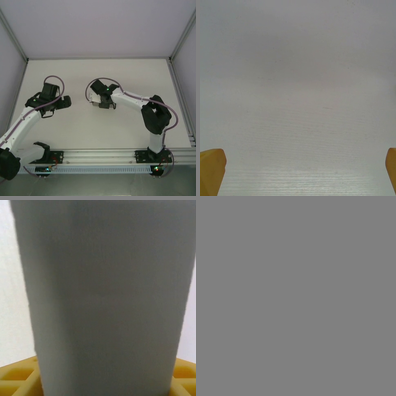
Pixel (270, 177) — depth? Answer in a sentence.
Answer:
It's about 21.9 cm away.
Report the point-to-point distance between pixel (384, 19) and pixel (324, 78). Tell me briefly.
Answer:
About 15.2 cm apart.
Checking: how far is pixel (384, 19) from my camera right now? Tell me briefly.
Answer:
27.0 cm.
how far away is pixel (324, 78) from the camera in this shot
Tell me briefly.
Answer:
Somewhere near 24.4 cm.
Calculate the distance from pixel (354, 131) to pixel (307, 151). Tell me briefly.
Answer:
approx 7.9 cm
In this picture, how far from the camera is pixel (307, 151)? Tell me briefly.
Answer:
Roughly 23.1 cm from the viewpoint.
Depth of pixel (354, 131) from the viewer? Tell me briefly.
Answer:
About 24.6 cm.
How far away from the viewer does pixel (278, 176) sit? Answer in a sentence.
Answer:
That's 22.1 cm.
